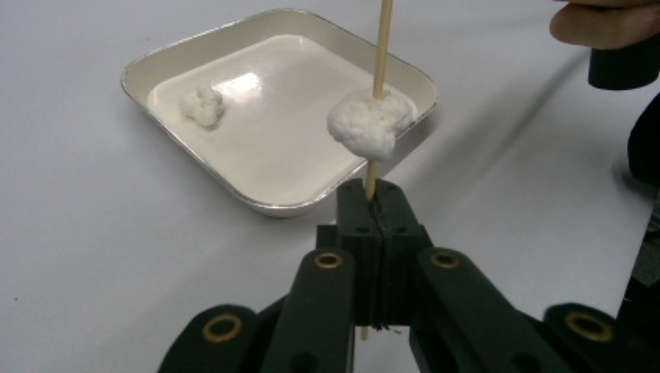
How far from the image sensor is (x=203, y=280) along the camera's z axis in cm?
14.2

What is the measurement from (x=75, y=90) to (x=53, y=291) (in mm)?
134

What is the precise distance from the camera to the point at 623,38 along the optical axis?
5.40 inches

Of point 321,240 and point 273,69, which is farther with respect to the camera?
point 273,69

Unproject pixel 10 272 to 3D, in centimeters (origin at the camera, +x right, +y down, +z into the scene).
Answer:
(-12.9, 3.5, 13.6)

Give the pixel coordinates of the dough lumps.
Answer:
(369, 122)

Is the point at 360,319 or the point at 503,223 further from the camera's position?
the point at 503,223

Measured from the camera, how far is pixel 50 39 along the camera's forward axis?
238mm

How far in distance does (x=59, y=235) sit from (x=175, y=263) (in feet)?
0.176

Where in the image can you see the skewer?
[380,53]

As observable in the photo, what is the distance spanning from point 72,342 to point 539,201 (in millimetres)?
226

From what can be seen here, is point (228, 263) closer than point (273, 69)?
Yes

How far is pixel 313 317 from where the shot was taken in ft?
0.181

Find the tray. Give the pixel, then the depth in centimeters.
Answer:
(193, 53), 22.4 centimeters

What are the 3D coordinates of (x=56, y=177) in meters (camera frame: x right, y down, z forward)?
(-0.136, -0.004, 0.166)

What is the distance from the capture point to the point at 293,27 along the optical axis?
26.5 centimetres

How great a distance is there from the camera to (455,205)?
0.180 m

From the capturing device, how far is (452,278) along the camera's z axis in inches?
2.52

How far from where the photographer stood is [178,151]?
185 mm
